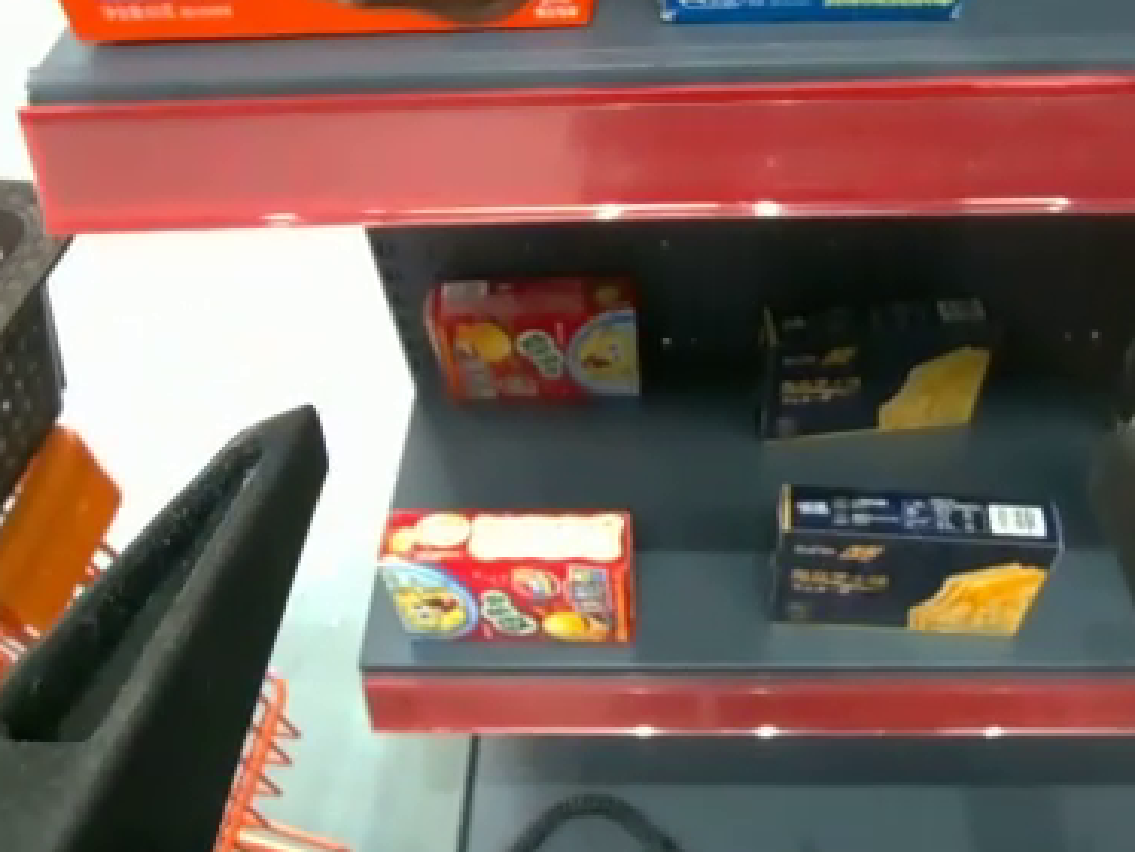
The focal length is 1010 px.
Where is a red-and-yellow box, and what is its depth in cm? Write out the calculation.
Position in the image: (491, 573)
Edge pixels: (381, 578), (631, 578)
Apparent size = 631 - 381 = 250 px
Actual size ~ 15.1 cm
Depth = focal length * actual size / apparent size = 1010 * 15.1 / 250 = 61.0 cm
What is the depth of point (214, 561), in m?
0.10
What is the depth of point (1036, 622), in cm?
66.2
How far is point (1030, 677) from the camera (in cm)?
64.0
